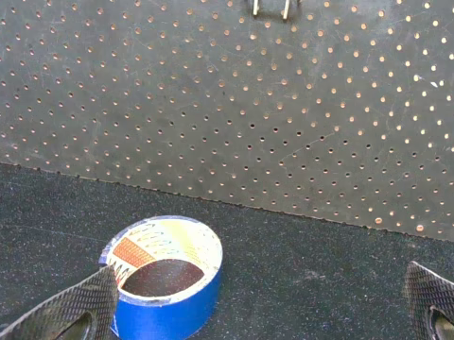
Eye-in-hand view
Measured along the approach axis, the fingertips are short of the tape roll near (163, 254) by fourteen centimetres.
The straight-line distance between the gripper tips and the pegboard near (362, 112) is twenty-six centimetres.
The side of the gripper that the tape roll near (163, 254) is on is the left.
